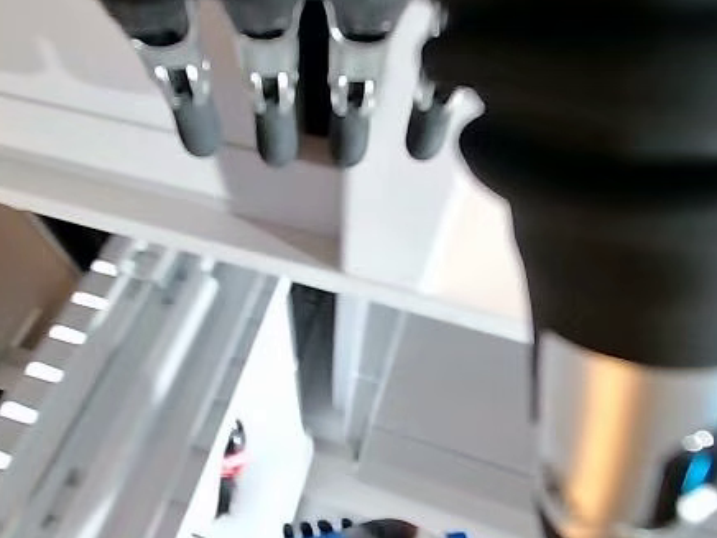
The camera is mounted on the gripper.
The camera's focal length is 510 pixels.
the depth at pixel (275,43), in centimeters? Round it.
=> 14 centimeters
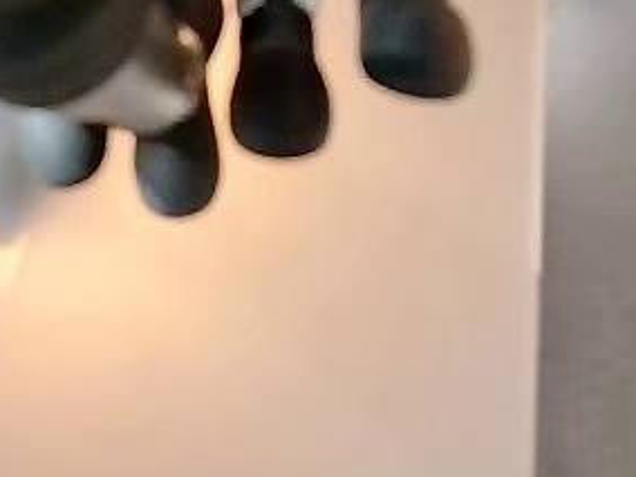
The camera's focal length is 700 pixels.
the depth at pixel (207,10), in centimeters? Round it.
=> 14 centimeters
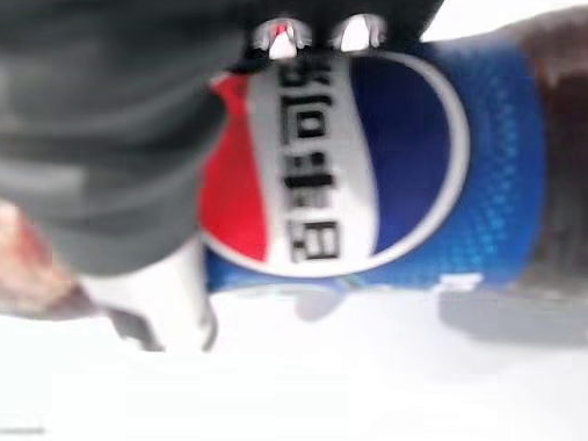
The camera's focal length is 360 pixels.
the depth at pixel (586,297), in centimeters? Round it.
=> 9 centimeters
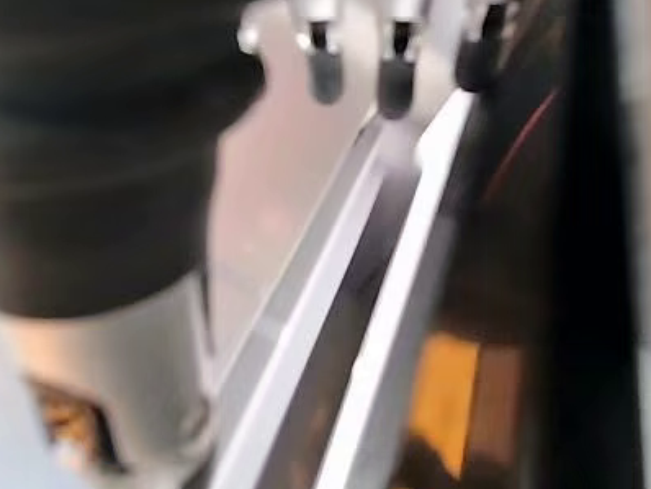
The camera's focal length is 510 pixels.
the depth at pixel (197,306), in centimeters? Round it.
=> 8 centimeters
